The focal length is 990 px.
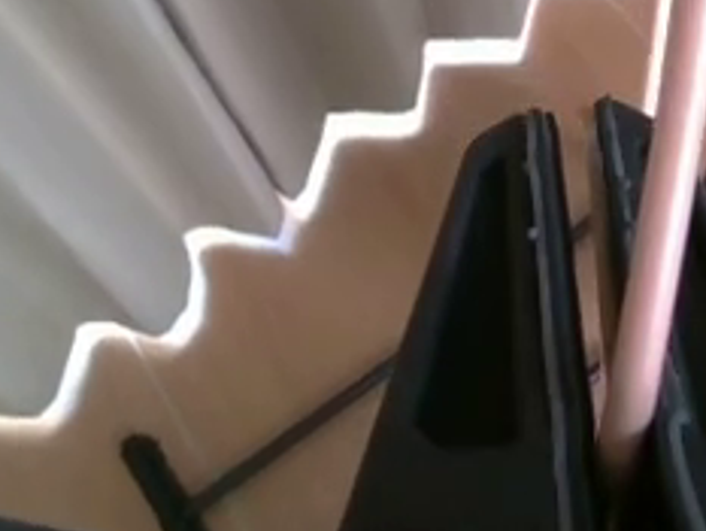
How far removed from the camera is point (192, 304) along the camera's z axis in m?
1.391

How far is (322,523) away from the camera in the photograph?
4.111 feet

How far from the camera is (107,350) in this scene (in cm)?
138.9

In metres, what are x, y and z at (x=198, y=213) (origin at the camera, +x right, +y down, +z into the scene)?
(-0.194, -0.070, 1.318)

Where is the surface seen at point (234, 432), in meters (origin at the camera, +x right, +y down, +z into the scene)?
(-0.144, 0.209, 1.317)

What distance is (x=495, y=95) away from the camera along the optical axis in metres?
1.408

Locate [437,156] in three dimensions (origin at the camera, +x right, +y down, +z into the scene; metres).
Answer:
(0.123, -0.156, 1.391)

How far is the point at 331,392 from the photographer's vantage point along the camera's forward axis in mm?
1310

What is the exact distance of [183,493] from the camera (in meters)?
1.287

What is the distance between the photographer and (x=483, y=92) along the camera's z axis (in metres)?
1.414

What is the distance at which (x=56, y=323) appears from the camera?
1330mm

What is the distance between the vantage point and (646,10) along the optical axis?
4.623 ft
